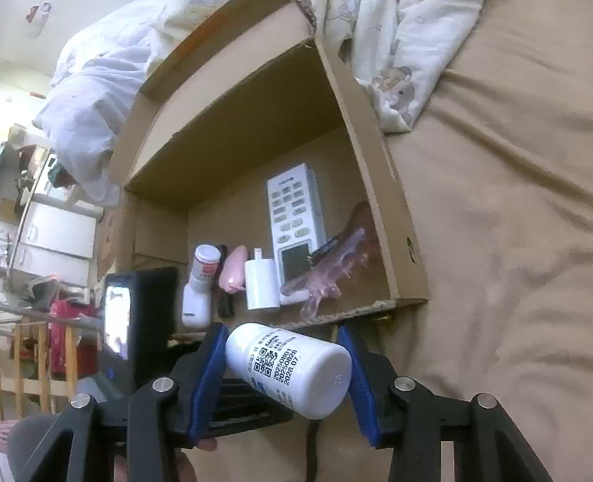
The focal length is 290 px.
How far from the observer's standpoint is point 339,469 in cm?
17.5

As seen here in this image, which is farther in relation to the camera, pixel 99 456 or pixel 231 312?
pixel 231 312

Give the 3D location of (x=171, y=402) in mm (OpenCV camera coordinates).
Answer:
(-35, 46, 66)

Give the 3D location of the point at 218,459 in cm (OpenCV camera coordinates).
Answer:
(-8.7, 24.8, 24.5)

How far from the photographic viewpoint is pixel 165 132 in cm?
27.4

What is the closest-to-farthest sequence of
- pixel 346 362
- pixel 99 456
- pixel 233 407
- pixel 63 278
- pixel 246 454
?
1. pixel 99 456
2. pixel 346 362
3. pixel 233 407
4. pixel 246 454
5. pixel 63 278

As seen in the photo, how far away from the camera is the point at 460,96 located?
20.1 cm

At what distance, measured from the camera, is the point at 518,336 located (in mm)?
137

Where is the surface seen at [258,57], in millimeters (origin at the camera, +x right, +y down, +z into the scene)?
(-30, -155, 203)

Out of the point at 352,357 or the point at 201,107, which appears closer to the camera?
the point at 352,357

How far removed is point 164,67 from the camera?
1.102 feet

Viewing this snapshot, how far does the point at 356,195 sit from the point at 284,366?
7.28 inches

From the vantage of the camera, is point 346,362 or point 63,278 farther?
point 63,278

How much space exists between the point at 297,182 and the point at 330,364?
0.194 m

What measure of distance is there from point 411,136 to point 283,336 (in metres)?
0.215

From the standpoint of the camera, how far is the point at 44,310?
1.595 metres

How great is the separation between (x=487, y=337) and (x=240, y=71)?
11.07 inches

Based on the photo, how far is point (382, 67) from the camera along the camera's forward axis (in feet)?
0.794

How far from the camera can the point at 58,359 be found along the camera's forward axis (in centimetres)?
131.6

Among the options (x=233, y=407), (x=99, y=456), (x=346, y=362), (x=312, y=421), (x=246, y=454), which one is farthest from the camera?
(x=246, y=454)

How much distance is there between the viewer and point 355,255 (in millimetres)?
214

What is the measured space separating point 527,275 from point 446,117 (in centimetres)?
14.8

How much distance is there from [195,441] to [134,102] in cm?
45.9
